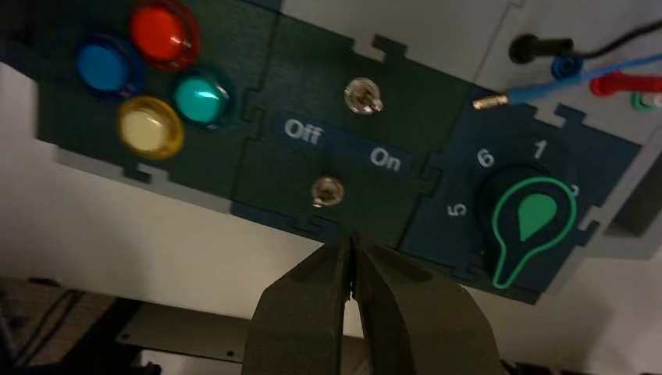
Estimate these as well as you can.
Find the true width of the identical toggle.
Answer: 1.8 cm
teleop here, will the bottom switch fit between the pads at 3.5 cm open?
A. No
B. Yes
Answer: B. Yes
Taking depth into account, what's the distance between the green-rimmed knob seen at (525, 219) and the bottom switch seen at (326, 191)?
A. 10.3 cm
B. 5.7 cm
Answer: A. 10.3 cm
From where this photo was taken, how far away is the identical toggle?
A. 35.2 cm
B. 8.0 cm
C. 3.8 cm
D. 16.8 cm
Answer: D. 16.8 cm
